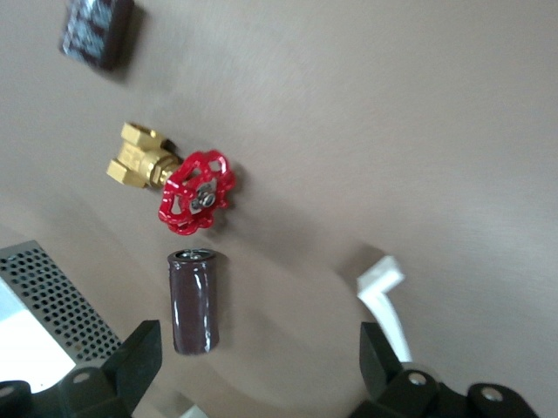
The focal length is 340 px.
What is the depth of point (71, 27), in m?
0.19
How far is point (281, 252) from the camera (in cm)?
21.7
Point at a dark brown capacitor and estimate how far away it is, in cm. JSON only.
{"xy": [194, 301], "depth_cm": 20.9}
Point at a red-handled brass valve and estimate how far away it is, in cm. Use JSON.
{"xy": [198, 193], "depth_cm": 18.2}
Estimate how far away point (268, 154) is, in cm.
20.9
